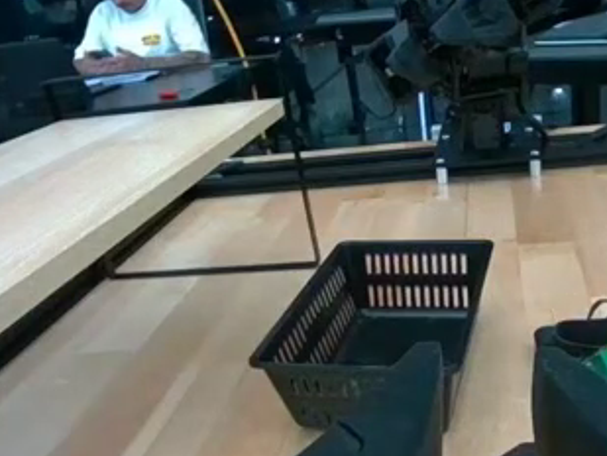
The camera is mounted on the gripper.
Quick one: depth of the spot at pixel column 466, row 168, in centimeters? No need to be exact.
roughly 74 centimeters
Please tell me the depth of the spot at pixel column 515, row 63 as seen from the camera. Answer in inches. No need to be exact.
roughly 26 inches
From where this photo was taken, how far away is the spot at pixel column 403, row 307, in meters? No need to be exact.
roughly 0.47 meters
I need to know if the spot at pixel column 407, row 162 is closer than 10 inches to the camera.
nope
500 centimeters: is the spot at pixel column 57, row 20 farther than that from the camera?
nope
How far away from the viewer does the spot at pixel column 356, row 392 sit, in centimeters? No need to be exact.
roughly 33 centimeters
